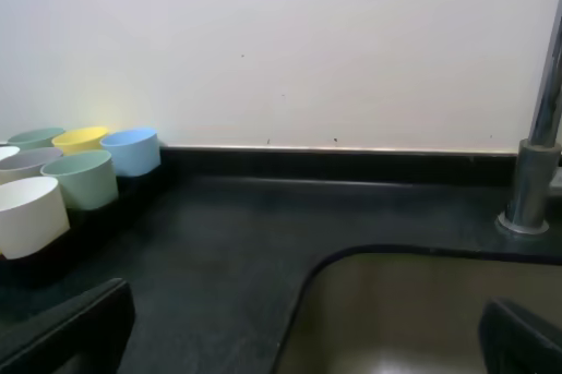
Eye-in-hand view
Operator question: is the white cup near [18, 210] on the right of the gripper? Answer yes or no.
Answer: no
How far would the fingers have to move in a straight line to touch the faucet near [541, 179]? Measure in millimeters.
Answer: 349 mm from the fingertips.
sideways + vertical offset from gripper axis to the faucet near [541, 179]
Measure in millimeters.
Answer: The alignment correction needed for the faucet near [541, 179] in the tool frame is 230 mm right and 89 mm down.
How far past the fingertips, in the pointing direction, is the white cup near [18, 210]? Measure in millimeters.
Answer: That'd be 202 mm.
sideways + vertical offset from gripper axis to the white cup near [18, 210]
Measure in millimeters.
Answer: Move the gripper 272 mm left and 104 mm down.
